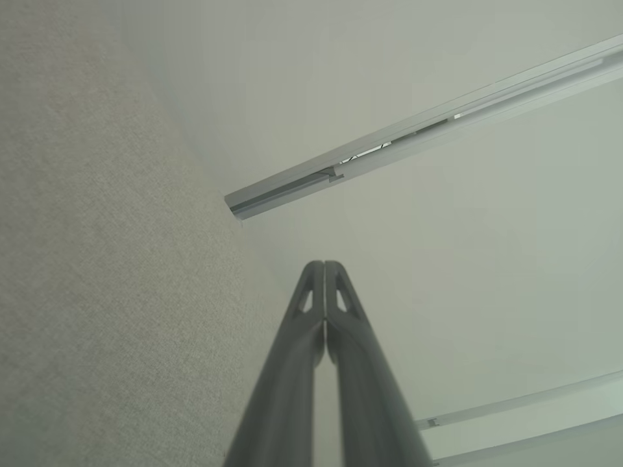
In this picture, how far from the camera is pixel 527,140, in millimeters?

640 millimeters

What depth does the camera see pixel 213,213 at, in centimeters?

36.5 centimeters

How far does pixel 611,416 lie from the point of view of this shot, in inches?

41.9 inches

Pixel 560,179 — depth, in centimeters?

67.5 centimeters

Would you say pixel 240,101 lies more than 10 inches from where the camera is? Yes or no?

yes

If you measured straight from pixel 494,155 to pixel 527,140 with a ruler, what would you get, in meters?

0.070 meters

